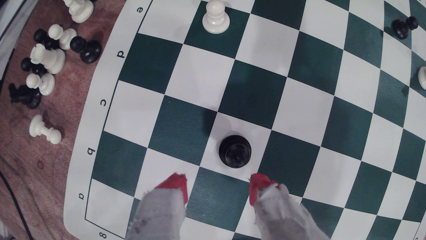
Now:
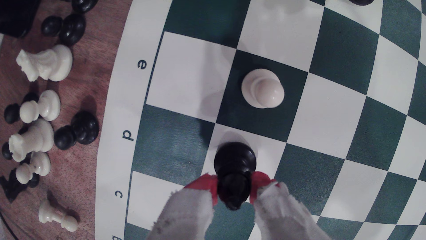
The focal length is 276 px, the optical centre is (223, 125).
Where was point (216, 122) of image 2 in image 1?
[184, 44]
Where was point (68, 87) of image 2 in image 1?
[85, 27]
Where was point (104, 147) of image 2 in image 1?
[102, 64]
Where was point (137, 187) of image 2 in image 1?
[119, 95]
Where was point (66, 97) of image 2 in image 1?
[82, 33]
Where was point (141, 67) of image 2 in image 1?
[139, 11]
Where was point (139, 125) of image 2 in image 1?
[130, 47]
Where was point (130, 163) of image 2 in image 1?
[118, 75]
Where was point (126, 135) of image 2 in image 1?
[120, 54]
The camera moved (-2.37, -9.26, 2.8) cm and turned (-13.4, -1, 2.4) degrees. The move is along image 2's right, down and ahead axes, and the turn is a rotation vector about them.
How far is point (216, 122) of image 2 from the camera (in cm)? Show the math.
Same point in image 1: (184, 44)
Lens distortion: too large to triangulate
Depth by eye ≈ 13.3 cm
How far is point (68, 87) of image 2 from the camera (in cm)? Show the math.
Same point in image 1: (85, 27)
Lens distortion: too large to triangulate
Depth by eye ≈ 13.1 cm
